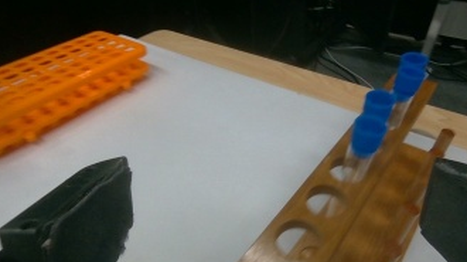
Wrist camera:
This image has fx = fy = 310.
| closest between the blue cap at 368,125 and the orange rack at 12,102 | blue cap |
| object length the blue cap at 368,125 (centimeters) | 2.2 |
